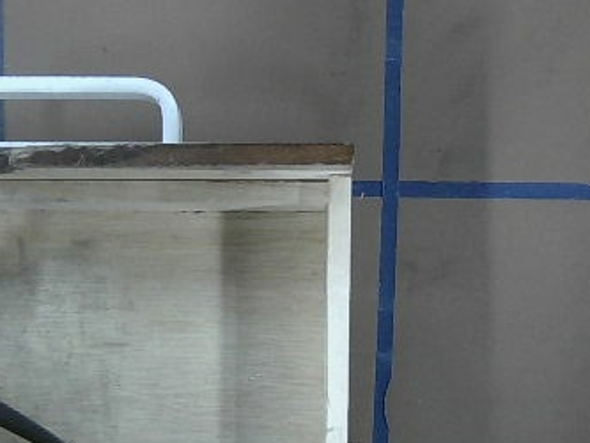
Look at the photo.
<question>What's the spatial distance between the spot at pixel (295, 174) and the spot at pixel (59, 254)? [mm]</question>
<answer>Estimated: 132 mm.</answer>
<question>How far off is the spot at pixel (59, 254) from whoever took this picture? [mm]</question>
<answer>I'd estimate 398 mm.</answer>
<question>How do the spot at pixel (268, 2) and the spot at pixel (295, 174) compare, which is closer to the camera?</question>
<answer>The spot at pixel (295, 174) is closer to the camera.</answer>
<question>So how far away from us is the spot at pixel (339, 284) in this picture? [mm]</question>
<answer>About 351 mm from the camera.</answer>
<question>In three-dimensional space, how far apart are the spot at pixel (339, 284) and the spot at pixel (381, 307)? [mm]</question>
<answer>It comes to 162 mm.</answer>
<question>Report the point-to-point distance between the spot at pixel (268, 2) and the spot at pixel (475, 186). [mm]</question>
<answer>I get 166 mm.</answer>
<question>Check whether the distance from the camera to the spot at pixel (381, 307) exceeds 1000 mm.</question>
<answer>no</answer>
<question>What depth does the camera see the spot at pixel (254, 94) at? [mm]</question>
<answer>Maybe 506 mm.</answer>
